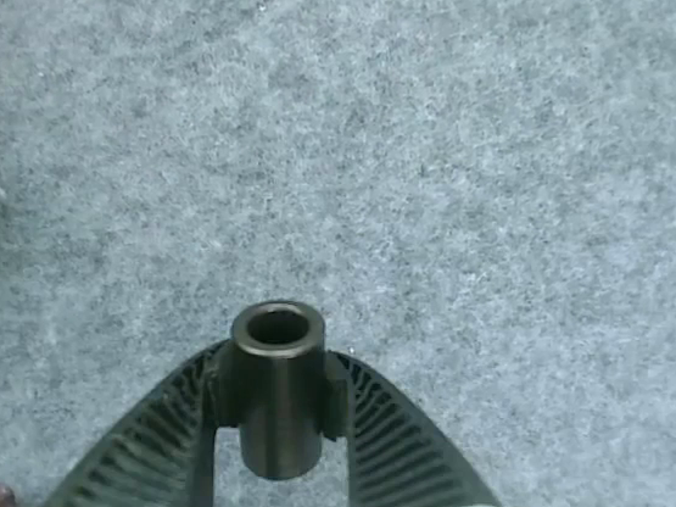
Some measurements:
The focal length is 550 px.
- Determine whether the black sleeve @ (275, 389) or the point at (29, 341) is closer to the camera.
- The black sleeve @ (275, 389)
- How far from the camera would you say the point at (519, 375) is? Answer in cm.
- 13.7 centimeters
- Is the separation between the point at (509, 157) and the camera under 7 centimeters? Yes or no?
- No
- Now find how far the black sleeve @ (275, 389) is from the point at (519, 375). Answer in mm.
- 66 millimeters
